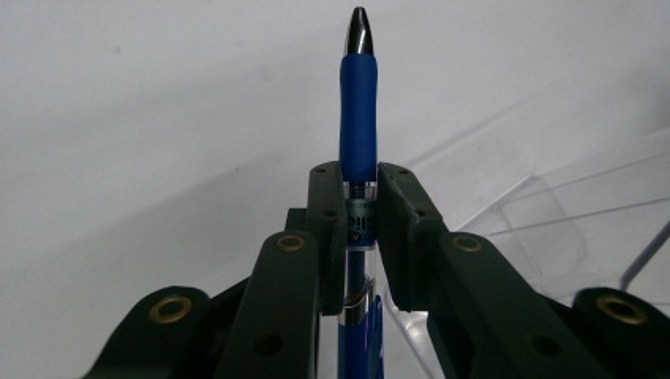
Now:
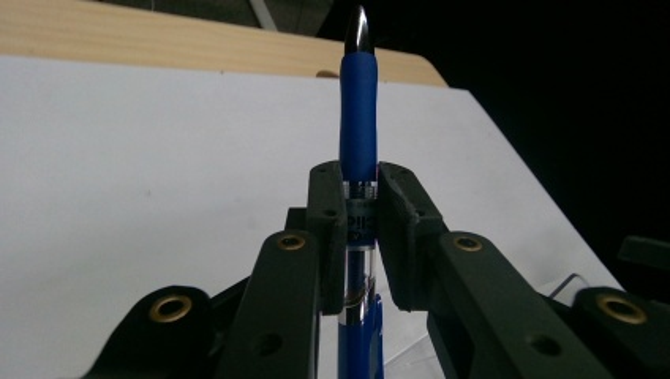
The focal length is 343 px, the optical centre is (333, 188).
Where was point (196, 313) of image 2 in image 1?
on the gripper
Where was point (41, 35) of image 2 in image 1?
out of view
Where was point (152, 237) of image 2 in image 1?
[136, 108]
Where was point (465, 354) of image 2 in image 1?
on the gripper
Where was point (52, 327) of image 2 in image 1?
[41, 229]
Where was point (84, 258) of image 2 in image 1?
[55, 144]
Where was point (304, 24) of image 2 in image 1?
out of view
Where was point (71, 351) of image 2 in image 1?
[72, 253]
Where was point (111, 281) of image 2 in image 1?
[97, 169]
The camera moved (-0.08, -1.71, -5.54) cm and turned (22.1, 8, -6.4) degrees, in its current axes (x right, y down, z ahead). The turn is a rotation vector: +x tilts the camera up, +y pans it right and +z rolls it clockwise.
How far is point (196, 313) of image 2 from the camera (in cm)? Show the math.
Match in image 1: it moves with the camera, so can't triangulate
Depth: about 5.8 cm
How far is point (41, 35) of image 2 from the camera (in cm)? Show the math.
Match in image 1: out of view, so can't triangulate
Depth: about 25.3 cm
